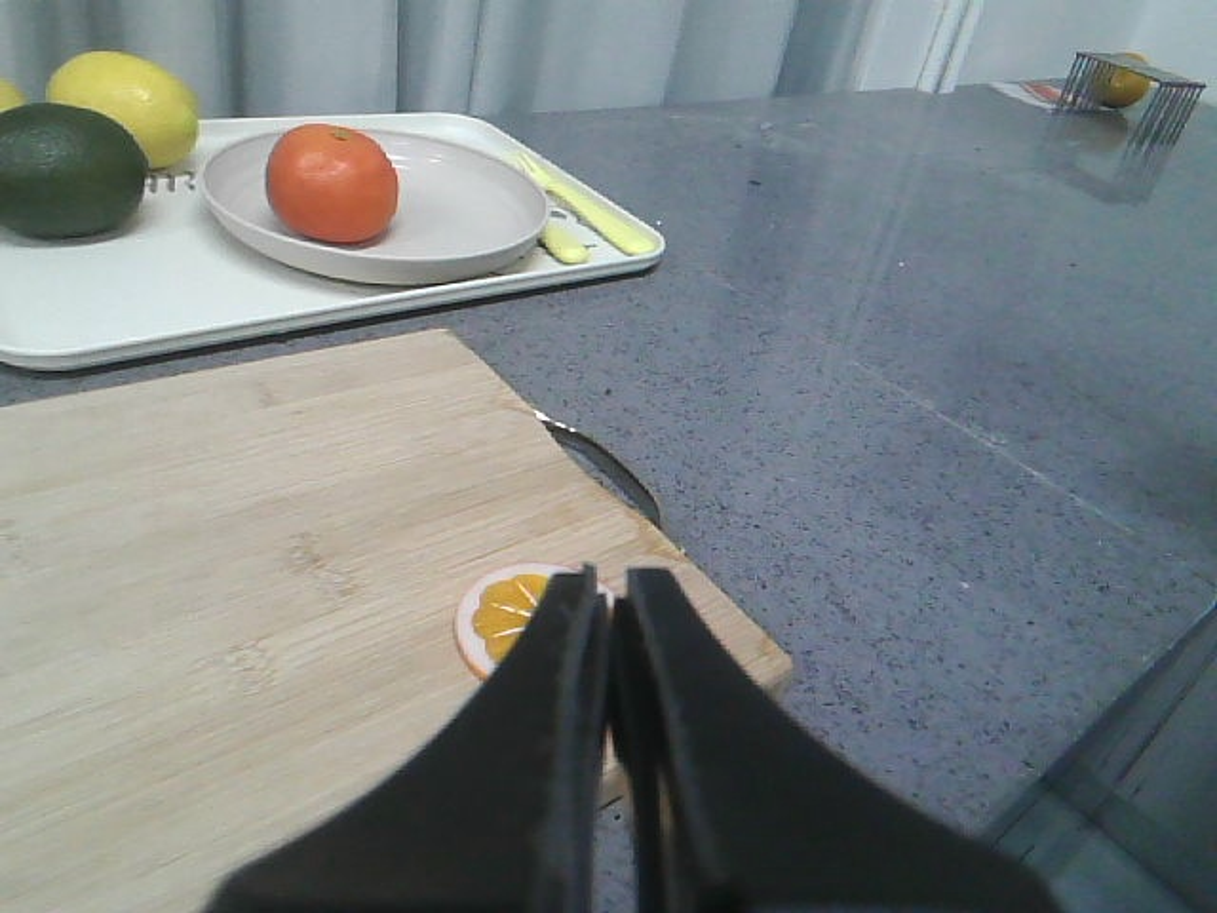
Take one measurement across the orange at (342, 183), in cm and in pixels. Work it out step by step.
Real size ≈ 6.7 cm
Endpoints: (267, 183), (396, 183)
Size in the image = 396 − 267 = 129 px
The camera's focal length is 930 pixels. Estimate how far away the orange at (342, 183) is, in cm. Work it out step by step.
Depth = focal length × real size ÷ size in the image = 930 × 6.7 ÷ 129 = 48.3 cm
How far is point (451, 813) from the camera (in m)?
0.067
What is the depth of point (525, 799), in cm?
6.9
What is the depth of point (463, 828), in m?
0.065
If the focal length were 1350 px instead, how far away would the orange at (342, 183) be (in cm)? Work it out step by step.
Depth = focal length × real size ÷ size in the image = 1350 × 6.7 ÷ 129 = 70.1 cm
